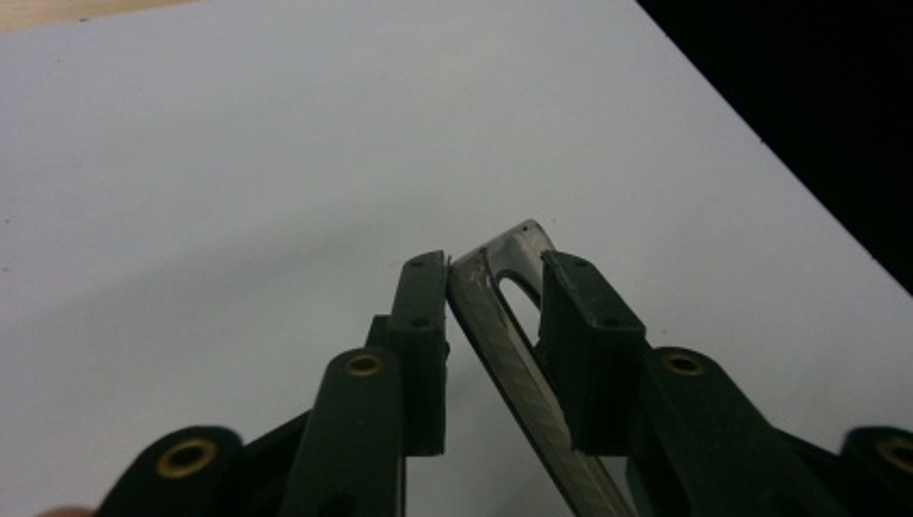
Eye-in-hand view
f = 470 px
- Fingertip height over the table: 0.113 m
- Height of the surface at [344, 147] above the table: 0.000 m
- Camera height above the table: 0.209 m
